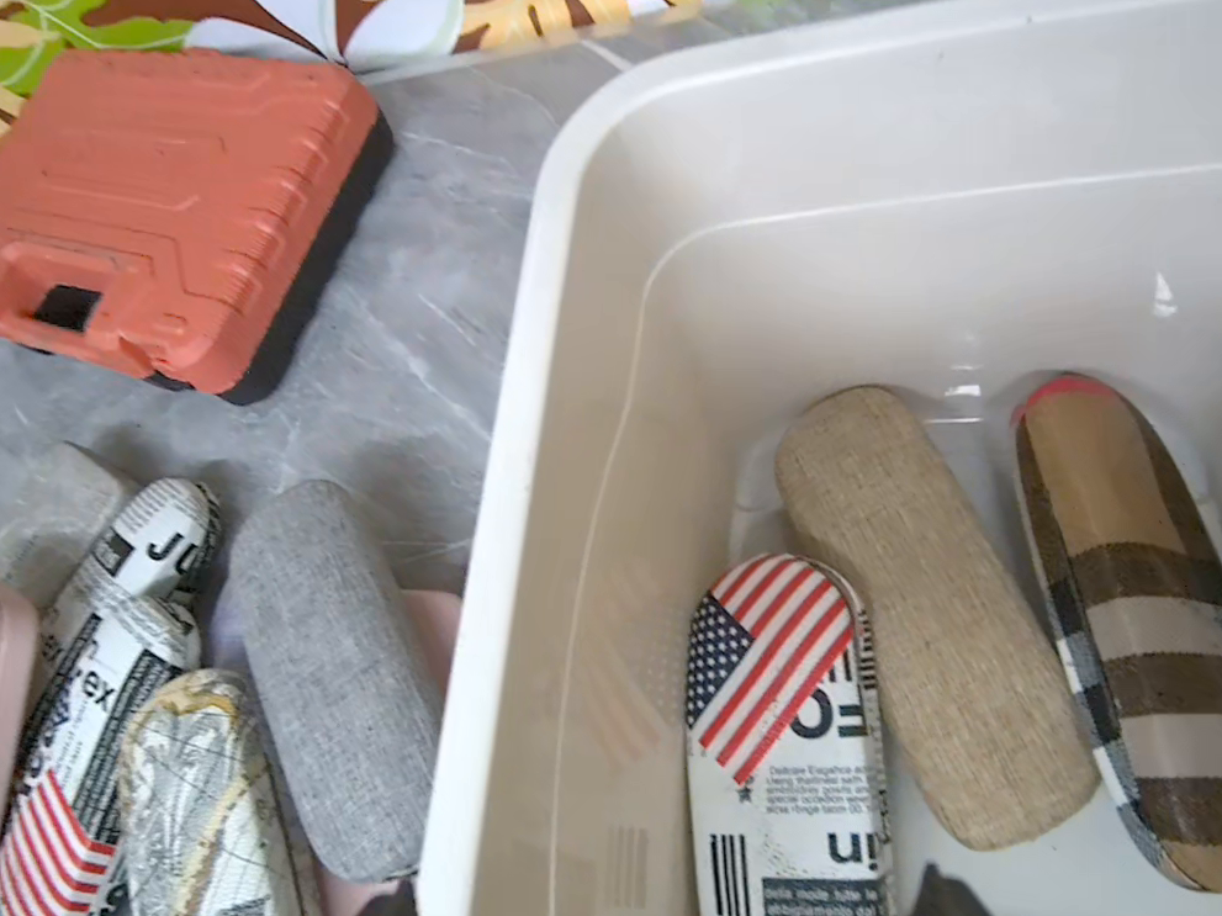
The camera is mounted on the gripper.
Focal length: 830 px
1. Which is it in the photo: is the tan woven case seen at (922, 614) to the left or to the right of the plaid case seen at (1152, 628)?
Left.
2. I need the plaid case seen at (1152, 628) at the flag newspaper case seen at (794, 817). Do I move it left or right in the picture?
Left.
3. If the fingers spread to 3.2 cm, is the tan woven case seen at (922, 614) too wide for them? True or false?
True.
